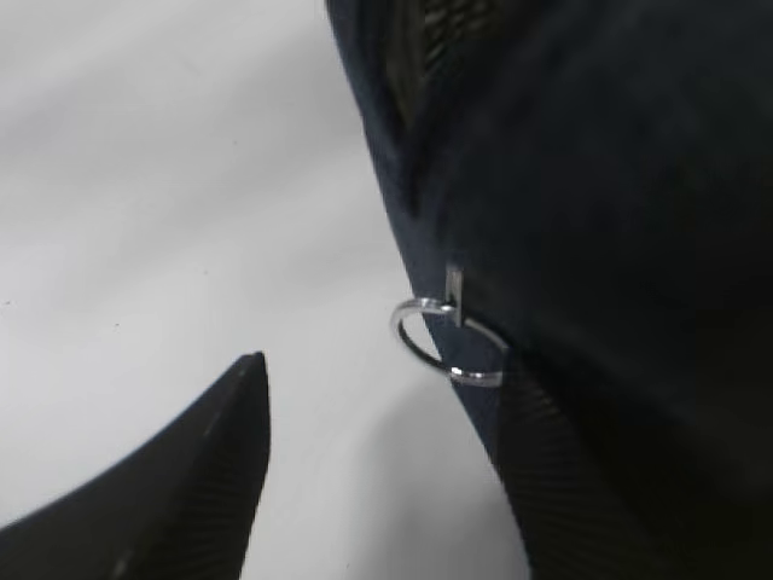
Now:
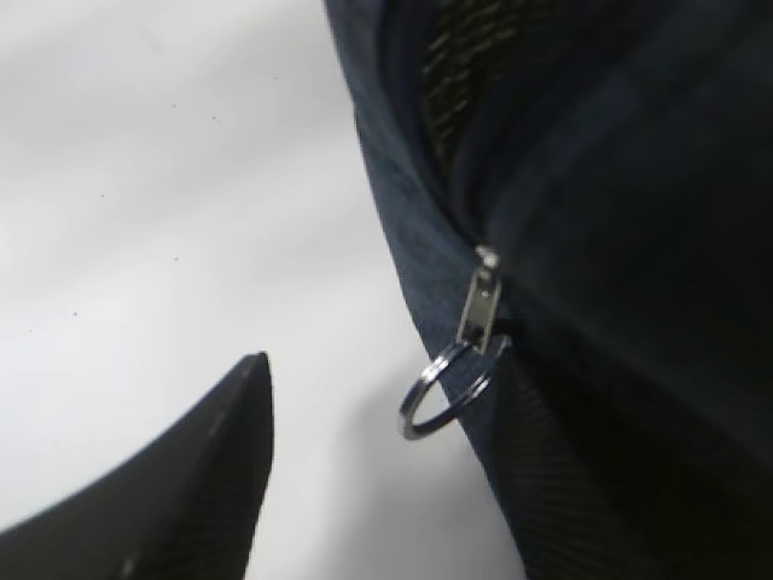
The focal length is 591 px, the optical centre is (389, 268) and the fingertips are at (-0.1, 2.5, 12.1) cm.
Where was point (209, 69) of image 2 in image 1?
[235, 93]
